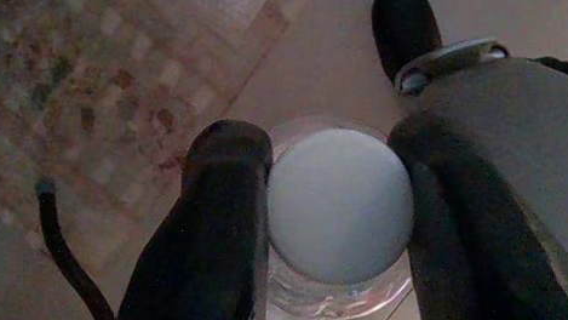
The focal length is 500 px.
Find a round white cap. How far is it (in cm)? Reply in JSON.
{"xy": [338, 189], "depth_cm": 8.6}
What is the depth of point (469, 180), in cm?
7.7
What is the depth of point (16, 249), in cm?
73.5
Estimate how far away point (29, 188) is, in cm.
70.3
